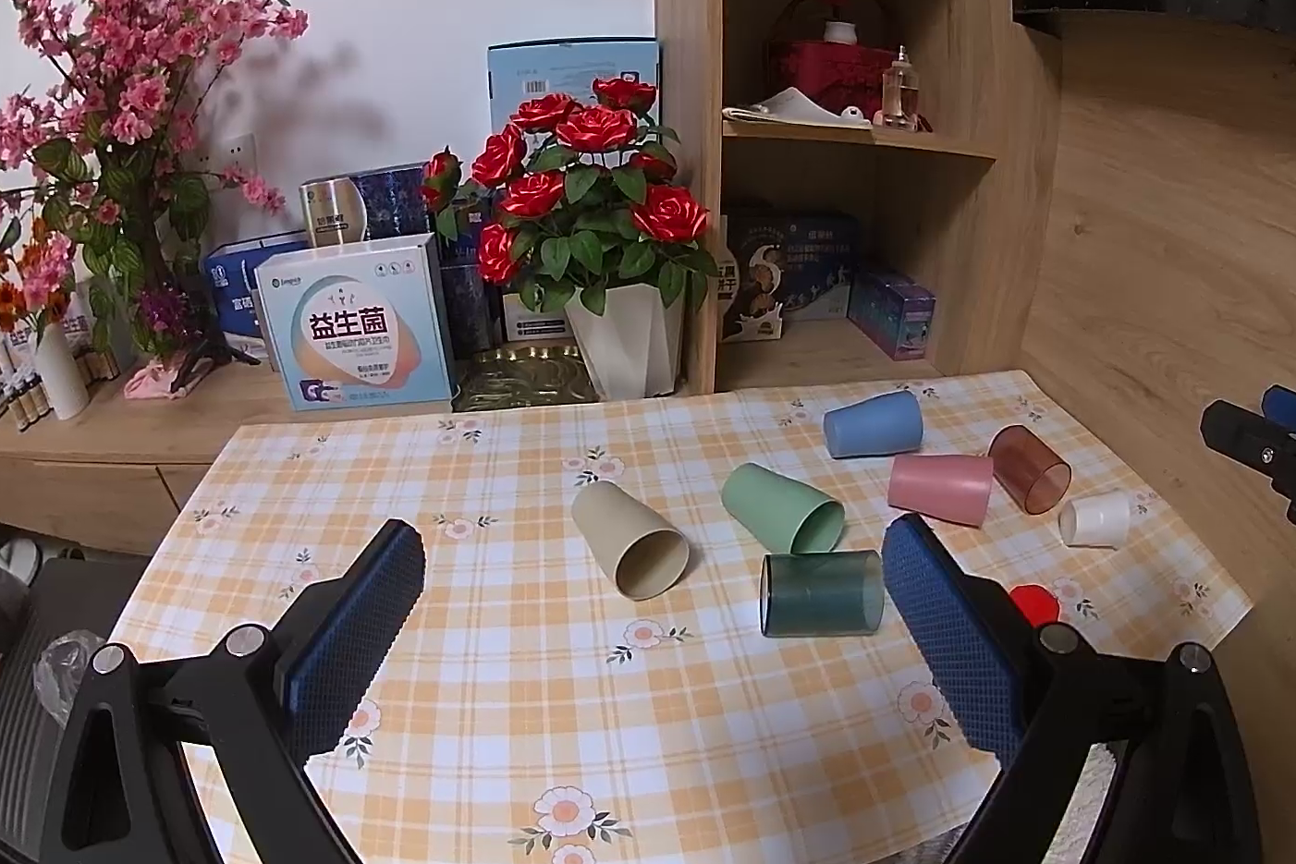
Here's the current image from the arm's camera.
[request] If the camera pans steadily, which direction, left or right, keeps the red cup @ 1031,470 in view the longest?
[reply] right
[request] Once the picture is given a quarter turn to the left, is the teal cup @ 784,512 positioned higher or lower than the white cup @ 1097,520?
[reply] lower
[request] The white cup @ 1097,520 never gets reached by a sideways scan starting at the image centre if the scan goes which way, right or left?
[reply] left
